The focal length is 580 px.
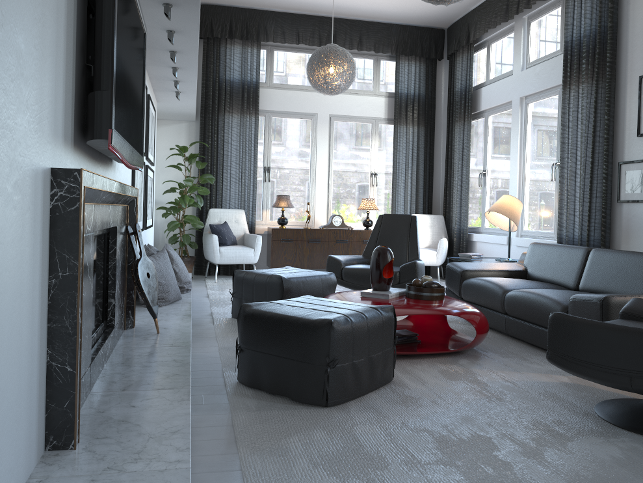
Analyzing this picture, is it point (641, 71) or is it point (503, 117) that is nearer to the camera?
point (641, 71)

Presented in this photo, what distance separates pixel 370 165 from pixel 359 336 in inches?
207

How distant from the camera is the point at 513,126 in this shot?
20.1 feet

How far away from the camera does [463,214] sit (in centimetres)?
705

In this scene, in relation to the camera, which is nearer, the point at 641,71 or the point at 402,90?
the point at 641,71

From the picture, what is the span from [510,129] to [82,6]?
17.4 feet

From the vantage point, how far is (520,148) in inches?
239

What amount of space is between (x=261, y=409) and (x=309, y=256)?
4.59 meters

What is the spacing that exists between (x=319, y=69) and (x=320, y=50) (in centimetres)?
20

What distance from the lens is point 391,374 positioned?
2.81 metres

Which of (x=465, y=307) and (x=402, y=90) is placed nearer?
(x=465, y=307)

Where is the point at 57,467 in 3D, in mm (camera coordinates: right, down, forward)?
(-670, 573, 1486)

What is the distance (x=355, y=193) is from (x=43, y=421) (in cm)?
623

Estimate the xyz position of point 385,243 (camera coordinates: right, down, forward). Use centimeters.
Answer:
(59, 2, 533)

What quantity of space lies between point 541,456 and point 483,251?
495 cm

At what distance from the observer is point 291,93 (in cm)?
730

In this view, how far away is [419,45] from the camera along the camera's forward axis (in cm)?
745

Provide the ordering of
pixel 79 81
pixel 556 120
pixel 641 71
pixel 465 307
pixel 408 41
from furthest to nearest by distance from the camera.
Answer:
pixel 408 41
pixel 556 120
pixel 641 71
pixel 465 307
pixel 79 81

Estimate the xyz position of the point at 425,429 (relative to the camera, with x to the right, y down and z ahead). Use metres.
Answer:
(0.40, 0.72, 2.23)

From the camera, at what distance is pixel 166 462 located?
1.53 metres

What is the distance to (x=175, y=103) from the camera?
5.85 m

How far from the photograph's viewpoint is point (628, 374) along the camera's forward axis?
2089mm

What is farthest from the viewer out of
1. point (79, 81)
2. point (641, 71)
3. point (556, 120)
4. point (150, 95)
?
point (556, 120)
